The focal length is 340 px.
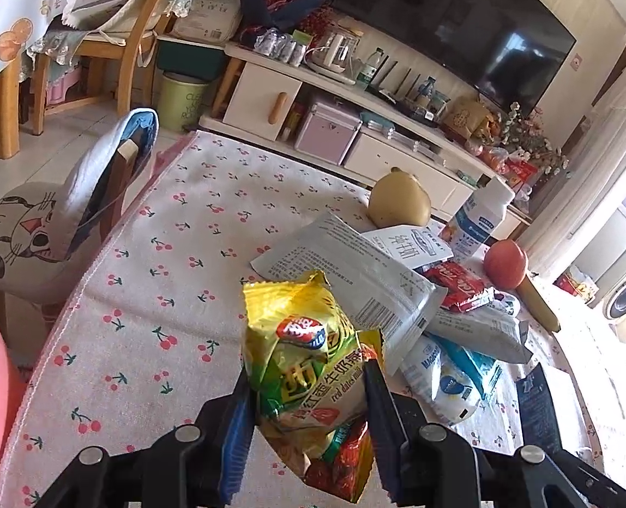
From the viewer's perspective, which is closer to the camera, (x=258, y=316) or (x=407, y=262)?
(x=258, y=316)

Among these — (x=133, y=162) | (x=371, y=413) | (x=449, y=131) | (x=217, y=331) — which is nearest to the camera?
(x=371, y=413)

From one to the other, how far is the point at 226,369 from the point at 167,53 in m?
1.437

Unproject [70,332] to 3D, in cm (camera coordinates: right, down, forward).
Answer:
(-14.7, 4.4, 16.0)

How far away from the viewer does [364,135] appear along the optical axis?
52.84 inches

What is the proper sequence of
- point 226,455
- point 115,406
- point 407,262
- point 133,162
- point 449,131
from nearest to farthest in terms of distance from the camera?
point 226,455, point 115,406, point 407,262, point 133,162, point 449,131

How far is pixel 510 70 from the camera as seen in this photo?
4.389ft

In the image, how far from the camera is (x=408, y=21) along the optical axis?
4.053ft

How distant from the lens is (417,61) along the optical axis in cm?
140.7

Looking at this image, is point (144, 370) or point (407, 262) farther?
point (407, 262)

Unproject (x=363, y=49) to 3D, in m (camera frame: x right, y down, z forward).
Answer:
(0.236, -0.974, 1.362)

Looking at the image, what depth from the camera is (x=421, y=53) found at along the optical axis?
1368 mm

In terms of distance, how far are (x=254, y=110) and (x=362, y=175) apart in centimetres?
55.2

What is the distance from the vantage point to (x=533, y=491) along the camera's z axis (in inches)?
1.79

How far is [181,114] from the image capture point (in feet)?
4.222

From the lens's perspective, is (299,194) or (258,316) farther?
(299,194)

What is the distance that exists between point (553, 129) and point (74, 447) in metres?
2.311

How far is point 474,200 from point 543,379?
24.2 centimetres

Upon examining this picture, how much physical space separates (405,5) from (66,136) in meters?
1.554

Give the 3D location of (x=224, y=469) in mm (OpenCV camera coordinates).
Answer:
(-20, 49, 63)

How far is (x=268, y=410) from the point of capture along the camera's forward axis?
3.71 inches

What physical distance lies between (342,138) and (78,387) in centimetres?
133.1

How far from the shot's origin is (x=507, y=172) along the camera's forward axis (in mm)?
1504
